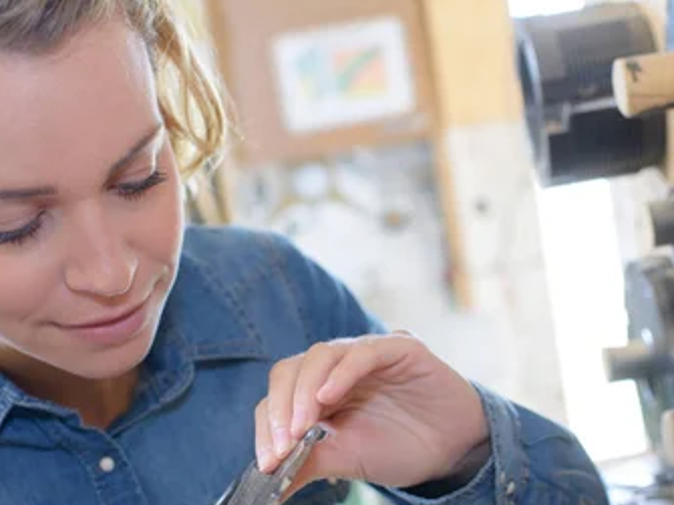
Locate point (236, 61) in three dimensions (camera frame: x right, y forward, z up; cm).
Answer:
(-20, 216, 39)

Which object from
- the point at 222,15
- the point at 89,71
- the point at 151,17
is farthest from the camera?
the point at 222,15

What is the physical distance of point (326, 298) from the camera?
905 millimetres

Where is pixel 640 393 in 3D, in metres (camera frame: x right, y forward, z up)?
(0.27, 0.92, -0.13)

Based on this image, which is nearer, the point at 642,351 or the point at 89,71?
the point at 89,71

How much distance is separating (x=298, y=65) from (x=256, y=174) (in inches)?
10.4

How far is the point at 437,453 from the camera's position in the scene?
2.39 ft

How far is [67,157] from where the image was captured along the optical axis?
0.61 metres

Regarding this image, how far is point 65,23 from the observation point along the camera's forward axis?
0.63m

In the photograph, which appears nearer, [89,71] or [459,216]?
[89,71]

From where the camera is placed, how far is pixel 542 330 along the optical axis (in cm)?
213

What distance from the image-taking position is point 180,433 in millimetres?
819

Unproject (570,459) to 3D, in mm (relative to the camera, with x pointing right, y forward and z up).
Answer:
(180, 789, -160)

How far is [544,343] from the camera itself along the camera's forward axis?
213 cm

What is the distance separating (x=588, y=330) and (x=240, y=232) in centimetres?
124

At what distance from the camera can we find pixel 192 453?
32.2 inches

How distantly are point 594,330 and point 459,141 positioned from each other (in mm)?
500

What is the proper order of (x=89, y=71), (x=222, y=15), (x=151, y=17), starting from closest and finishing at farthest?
(x=89, y=71)
(x=151, y=17)
(x=222, y=15)

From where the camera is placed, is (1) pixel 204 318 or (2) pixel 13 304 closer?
(2) pixel 13 304

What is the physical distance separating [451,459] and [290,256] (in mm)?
258

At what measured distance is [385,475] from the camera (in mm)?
727

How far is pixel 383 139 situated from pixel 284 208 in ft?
0.90
